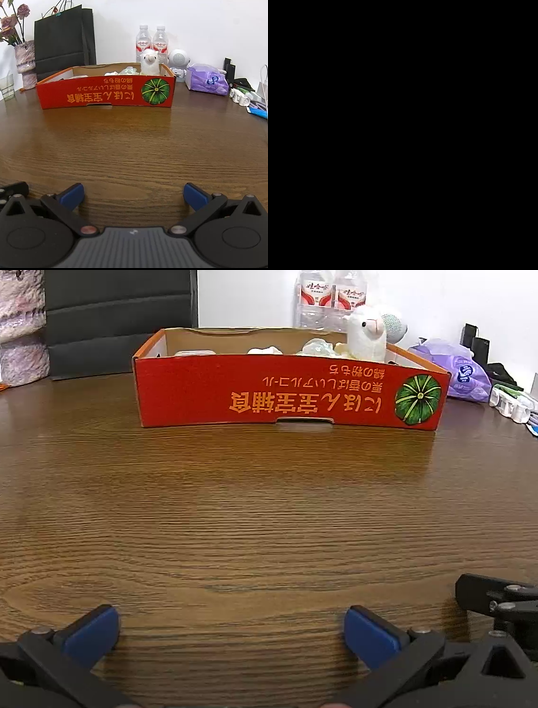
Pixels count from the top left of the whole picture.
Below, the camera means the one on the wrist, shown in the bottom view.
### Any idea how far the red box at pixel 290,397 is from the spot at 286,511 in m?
Roughly 0.145 m.

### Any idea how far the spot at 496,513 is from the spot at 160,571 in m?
Roughly 0.252 m.

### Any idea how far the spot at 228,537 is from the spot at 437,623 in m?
Roughly 0.122 m.

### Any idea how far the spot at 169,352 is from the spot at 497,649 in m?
Roughly 0.514 m.

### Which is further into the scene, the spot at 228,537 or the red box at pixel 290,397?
The red box at pixel 290,397.

